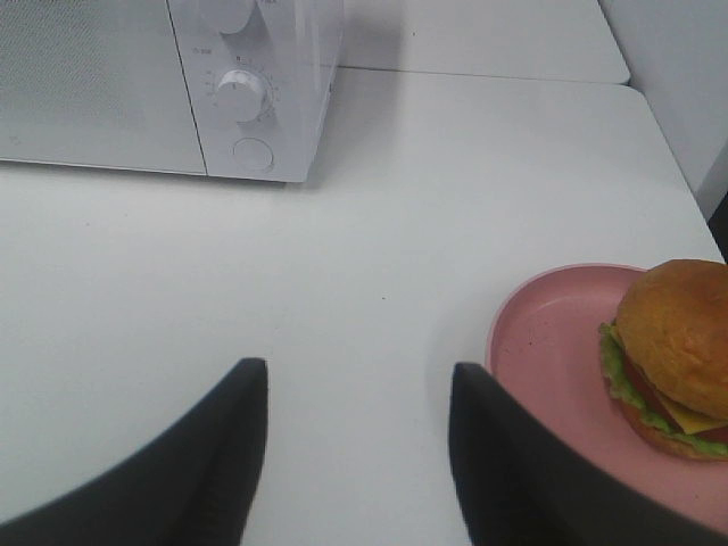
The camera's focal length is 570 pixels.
Input: Ignore everything else; how wide is the round button seen at <254, 154>, in millimetres? Tell me briefly.
Output: It's about 33 millimeters across.
Input: In this image, which is closer: the burger or the round button seen at <254, 154>? Tell me briefly.
Output: The burger is closest.
Input: How far does the pink plate lie from the point of view of this shot, in millimetres? Tell me briefly.
Output: The depth is 414 millimeters.
